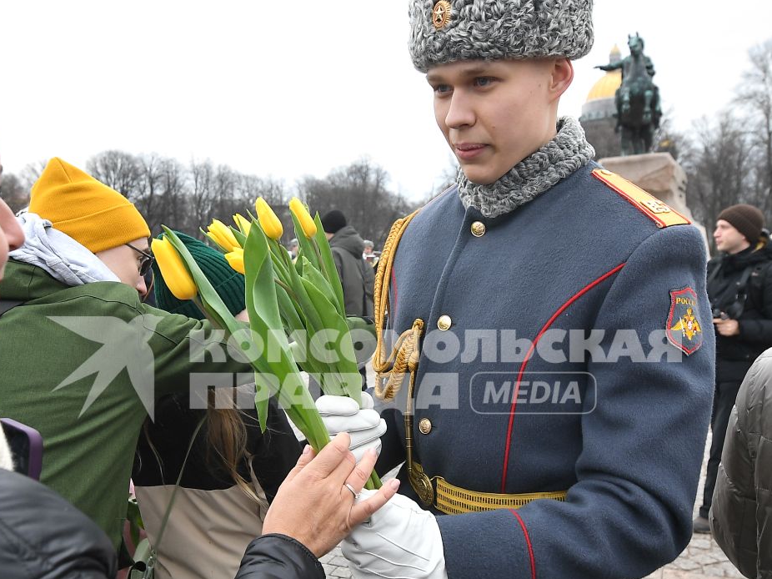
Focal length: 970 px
In reality, the bouquet of yellow tulip at 276,309 is 5.9 in wide.
